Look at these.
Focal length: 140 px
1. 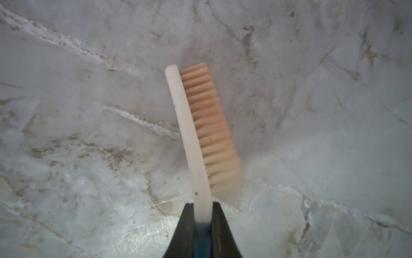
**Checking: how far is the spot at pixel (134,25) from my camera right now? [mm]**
118 mm

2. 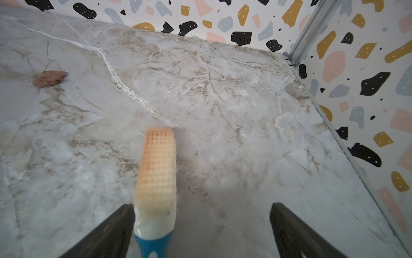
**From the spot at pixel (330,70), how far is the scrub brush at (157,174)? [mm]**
406 mm

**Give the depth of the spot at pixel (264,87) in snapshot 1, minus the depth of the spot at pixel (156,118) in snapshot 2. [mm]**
-71 mm

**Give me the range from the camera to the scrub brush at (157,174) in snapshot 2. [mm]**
126 mm

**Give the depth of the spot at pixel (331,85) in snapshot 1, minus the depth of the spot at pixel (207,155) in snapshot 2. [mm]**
-49 mm

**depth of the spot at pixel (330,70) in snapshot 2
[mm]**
319 mm

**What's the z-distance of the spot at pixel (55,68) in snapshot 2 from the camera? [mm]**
222 mm

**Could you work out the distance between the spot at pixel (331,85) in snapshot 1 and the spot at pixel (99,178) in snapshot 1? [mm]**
218 mm

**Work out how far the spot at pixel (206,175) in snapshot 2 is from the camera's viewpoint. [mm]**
162 mm

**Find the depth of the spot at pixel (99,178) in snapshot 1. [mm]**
126 mm

